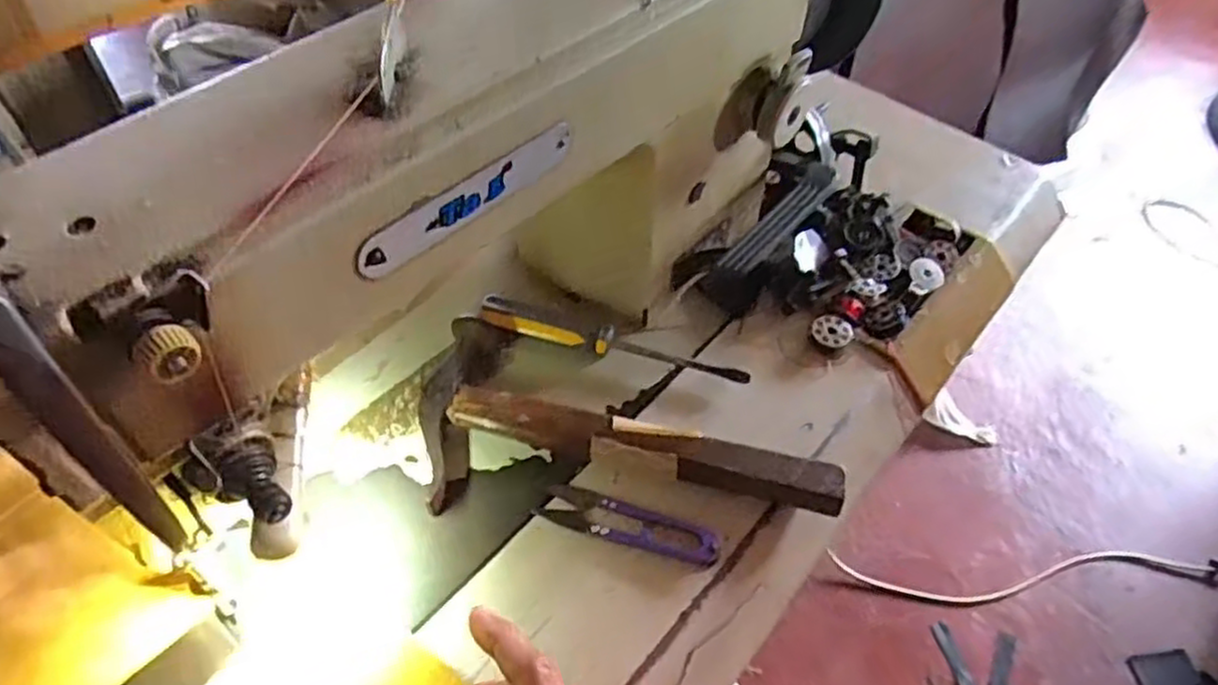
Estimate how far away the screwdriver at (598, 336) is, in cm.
45.9
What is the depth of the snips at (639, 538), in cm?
39.2
